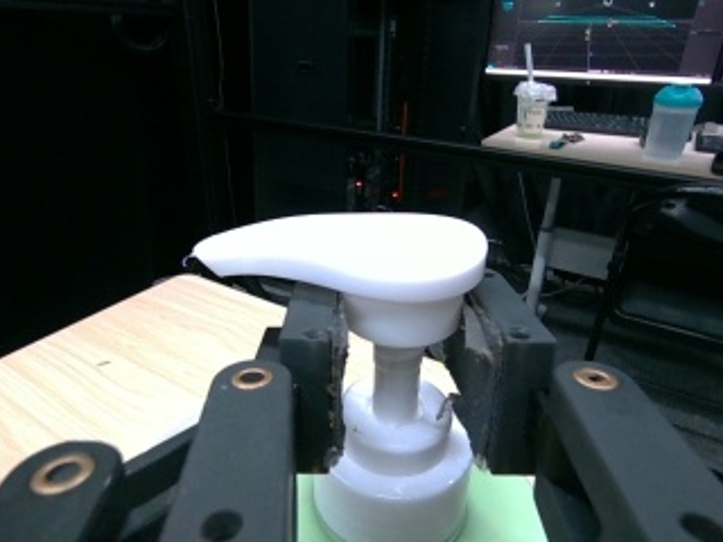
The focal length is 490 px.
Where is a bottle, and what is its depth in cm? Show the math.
Pixel: (669, 123)
Edges: (665, 158), (680, 87)
Apparent size = sqrt((680 - 665)^2 + (158 - 87)^2) = 73 px
Actual size: about 14.5 cm
Distance from the camera = focal length * actual size / apparent size = 490 * 14.5 / 73 = 97.3 cm
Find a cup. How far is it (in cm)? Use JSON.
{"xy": [534, 107], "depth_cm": 122.8}
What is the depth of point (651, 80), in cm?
132.6
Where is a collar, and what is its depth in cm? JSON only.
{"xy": [392, 446], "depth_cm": 11.4}
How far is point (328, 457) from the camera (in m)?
0.08
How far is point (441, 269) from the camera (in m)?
0.09
